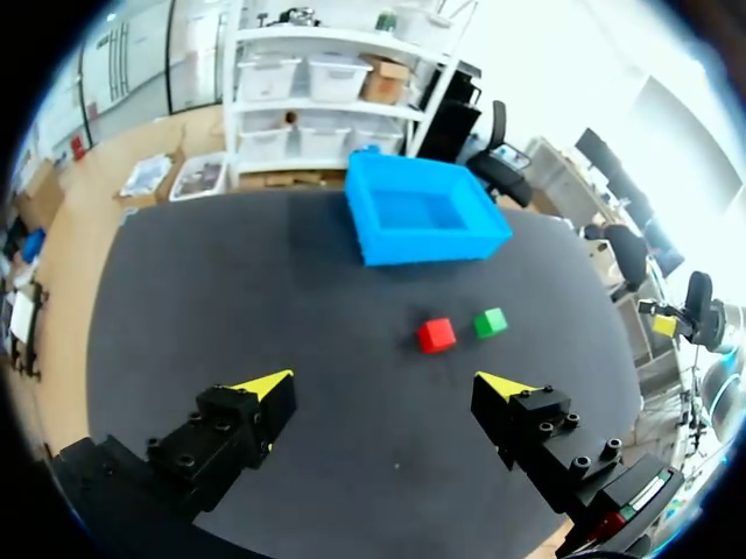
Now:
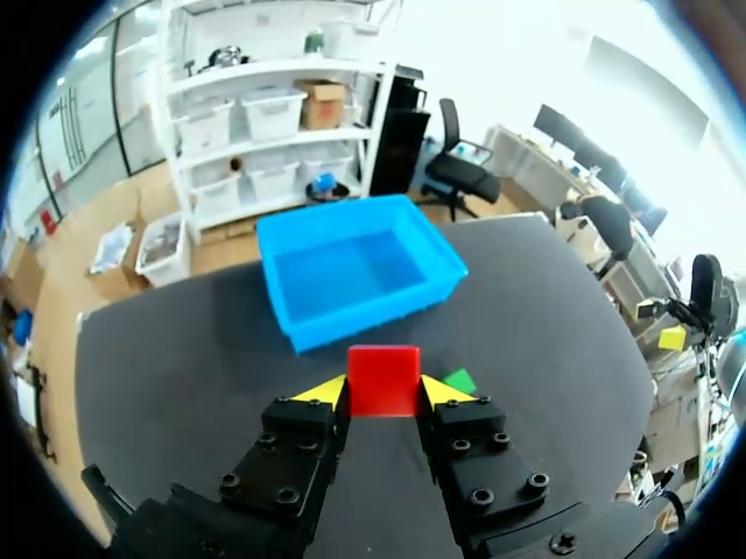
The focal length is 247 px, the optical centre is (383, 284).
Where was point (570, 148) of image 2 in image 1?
[605, 175]
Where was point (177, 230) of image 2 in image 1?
[218, 168]
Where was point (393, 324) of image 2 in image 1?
[445, 264]
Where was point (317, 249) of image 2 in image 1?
[387, 193]
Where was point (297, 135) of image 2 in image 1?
[355, 103]
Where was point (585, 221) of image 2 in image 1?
[605, 245]
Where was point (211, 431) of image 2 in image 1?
[264, 322]
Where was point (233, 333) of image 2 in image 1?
[305, 240]
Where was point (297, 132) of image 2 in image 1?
[355, 100]
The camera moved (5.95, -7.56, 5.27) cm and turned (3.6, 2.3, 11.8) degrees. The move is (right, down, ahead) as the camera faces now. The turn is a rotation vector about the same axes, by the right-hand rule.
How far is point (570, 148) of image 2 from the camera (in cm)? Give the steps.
Same point in image 1: (605, 175)
Lens distortion: too large to triangulate
Depth by eye ≈ 189.0 cm
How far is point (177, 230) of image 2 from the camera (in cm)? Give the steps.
Same point in image 1: (218, 168)
Lens distortion: too large to triangulate
Depth by eye ≈ 102.3 cm
